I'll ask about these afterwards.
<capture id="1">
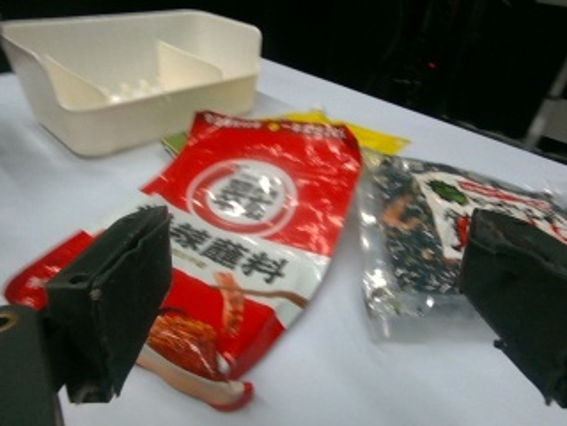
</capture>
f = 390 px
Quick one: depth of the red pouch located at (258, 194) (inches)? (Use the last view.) About 11.2 in from the camera.
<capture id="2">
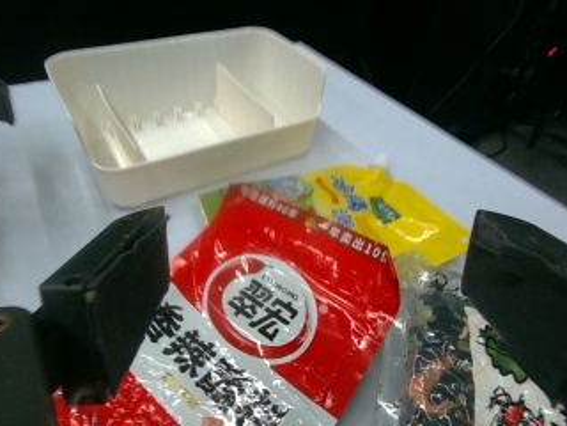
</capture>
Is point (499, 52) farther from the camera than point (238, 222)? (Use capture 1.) yes
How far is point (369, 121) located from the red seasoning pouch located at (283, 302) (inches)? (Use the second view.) About 12.4 in.
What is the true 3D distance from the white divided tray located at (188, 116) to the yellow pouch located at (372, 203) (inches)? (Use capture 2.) I get 9.5 in.
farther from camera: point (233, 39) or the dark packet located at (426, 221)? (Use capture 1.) Point (233, 39) is the more distant one.
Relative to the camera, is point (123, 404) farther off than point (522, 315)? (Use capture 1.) yes
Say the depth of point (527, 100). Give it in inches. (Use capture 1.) 64.1 in from the camera.
